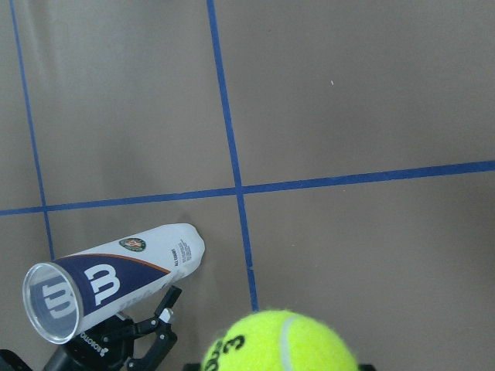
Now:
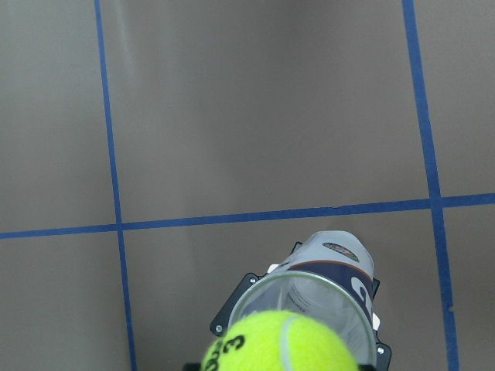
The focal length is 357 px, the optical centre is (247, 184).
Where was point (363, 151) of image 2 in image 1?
[194, 151]
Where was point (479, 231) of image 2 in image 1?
[265, 211]
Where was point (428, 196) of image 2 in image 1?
[234, 185]
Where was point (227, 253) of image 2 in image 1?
[114, 229]
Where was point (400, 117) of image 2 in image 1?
[215, 125]
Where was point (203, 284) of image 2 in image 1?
hidden
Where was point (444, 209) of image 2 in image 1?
[244, 195]
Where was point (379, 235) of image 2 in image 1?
[206, 214]
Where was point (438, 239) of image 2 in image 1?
[241, 217]
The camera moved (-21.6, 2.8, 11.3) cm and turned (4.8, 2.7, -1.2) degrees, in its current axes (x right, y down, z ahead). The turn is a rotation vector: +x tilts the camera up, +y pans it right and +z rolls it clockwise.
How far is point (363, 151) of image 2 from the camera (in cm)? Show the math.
Same point in image 1: (194, 151)
Lens distortion: small
Corrected for the turn = (194, 151) rotated by (-4.8, -2.7, 1.2) degrees = (177, 180)
Parallax in x = 177 - 363 = -186 px
Pixels from centre = 177 - 247 = -70 px
Depth = (focal length × move right - pixels from centre × move ahead) / parallax = (357 × (-21.6) - (-70) × 11.3) / (-186) = (-7711.2 - (-791)) / (-186) = -6920.2 / (-186) = 37.2 cm
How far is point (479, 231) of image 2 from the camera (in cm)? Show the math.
Same point in image 1: (265, 211)
Lens distortion: small
Corrected for the turn = (265, 211) rotated by (-4.8, -2.7, 1.2) degrees = (247, 241)
Parallax in x = 247 - 479 = -232 px
Pixels from centre = 247 - 247 = 0 px
Depth = (focal length × move right - pixels from centre × move ahead) / parallax = (357 × (-21.6) - 0 × 11.3) / (-232) = (-7711.2 - 0) / (-232) = -7711.2 / (-232) = 33.2 cm
